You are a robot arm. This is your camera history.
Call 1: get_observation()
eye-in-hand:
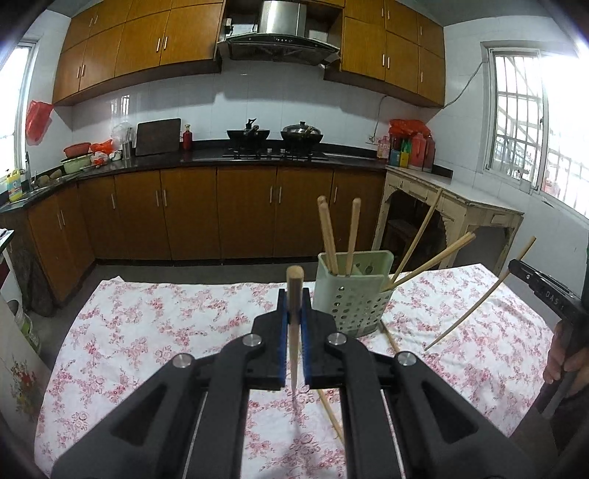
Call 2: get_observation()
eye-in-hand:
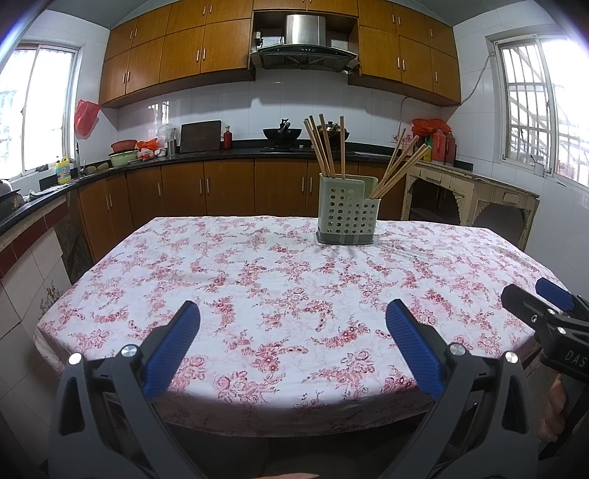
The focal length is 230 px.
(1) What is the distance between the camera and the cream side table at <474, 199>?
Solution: 861 mm
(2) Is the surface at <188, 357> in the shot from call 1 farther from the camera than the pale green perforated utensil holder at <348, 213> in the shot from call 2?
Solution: no
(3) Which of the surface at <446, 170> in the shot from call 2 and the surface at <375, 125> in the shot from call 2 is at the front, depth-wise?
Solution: the surface at <446, 170> in the shot from call 2
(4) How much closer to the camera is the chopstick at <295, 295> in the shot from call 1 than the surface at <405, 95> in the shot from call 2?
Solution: 1685 mm
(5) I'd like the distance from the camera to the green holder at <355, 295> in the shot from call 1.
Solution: 323 mm
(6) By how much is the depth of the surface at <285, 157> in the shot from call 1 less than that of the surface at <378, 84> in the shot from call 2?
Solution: 224 mm
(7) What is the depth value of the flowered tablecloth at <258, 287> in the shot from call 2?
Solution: 345 mm
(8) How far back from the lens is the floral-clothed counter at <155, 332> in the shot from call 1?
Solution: 328 mm
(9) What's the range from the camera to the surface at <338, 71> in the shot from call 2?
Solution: 1724 mm
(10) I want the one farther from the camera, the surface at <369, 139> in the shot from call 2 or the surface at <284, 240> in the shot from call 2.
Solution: the surface at <369, 139> in the shot from call 2
